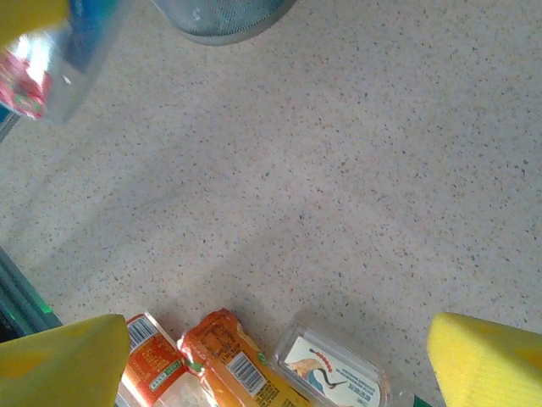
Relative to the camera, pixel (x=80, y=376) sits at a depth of 2.8 in.
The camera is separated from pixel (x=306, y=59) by 15.8 in.
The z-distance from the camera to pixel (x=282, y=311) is 13.4 in.
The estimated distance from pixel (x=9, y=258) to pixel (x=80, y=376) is 19.8 in.
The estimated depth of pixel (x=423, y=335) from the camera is 11.9 in.
